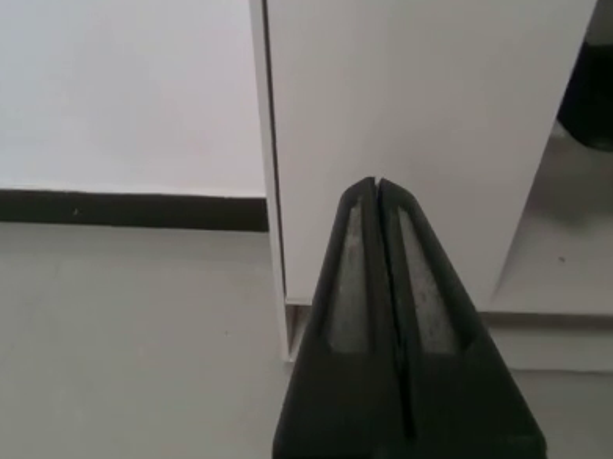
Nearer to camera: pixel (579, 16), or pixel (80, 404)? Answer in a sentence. Pixel (579, 16) is closer.
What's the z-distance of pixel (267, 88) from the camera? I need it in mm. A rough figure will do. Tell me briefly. 470 millimeters.
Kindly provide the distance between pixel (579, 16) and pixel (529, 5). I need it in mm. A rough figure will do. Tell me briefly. 45 millimeters
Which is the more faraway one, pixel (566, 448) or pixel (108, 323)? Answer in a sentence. Pixel (108, 323) is the more distant one.
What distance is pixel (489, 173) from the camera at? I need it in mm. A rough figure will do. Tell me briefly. 531 millimeters or so.
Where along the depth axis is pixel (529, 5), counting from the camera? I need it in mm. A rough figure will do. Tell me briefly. 411 millimeters from the camera.
